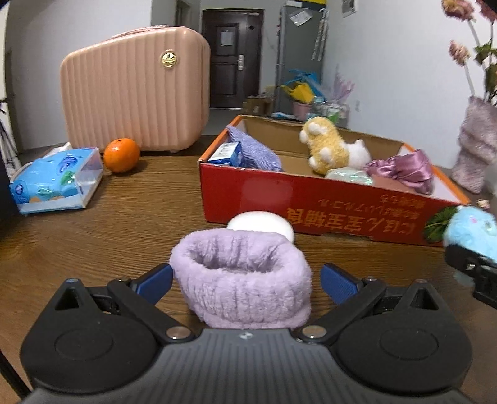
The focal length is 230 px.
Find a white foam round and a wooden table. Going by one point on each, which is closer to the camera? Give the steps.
White foam round: at (261, 222), depth ≈ 20.4 cm
Wooden table: at (124, 224), depth ≈ 24.2 cm
Depths: 20.4 < 24.2
Closer to the camera: white foam round
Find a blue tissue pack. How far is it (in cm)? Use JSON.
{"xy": [56, 180], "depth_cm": 22.8}
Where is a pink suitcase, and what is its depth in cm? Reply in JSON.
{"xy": [134, 90], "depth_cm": 32.7}
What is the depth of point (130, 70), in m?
0.305
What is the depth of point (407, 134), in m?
0.953
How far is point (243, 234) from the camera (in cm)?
16.3
